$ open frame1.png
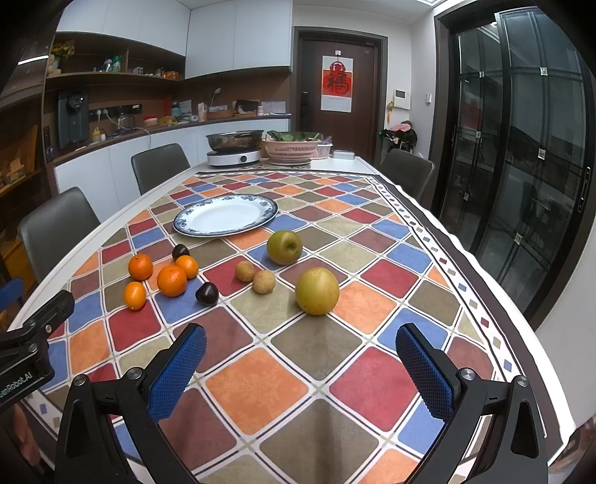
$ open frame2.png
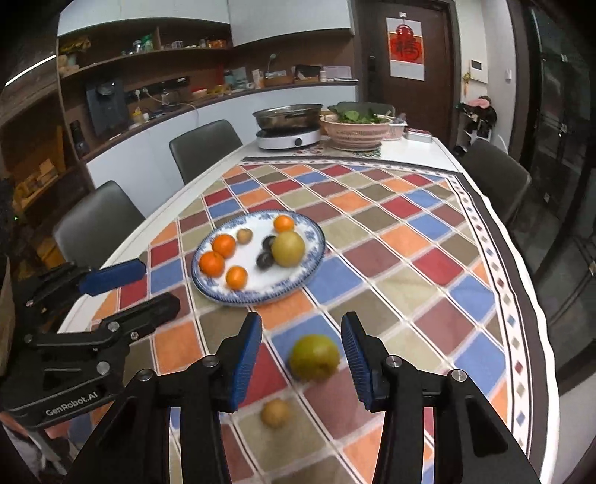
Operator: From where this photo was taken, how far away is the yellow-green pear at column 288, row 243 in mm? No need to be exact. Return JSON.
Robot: {"value_mm": 310}
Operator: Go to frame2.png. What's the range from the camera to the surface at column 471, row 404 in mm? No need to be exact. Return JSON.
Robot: {"value_mm": 51}
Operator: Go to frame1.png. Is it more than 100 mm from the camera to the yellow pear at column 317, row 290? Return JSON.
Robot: {"value": true}
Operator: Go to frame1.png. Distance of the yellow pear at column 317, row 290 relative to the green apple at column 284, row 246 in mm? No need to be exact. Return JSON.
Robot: {"value_mm": 92}
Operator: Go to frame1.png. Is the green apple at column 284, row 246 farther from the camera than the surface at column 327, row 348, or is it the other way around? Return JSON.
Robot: {"value": "green apple at column 284, row 246"}
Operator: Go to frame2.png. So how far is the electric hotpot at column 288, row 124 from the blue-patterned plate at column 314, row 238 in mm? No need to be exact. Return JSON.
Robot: {"value_mm": 531}
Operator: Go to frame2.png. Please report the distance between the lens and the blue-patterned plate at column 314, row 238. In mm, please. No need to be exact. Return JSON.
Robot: {"value_mm": 360}
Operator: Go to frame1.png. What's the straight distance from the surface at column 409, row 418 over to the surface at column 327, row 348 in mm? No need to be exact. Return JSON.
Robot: {"value_mm": 105}
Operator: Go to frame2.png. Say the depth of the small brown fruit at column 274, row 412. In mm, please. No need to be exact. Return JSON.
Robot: {"value_mm": 171}
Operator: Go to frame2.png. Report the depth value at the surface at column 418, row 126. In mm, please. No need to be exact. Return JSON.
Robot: {"value_mm": 1782}
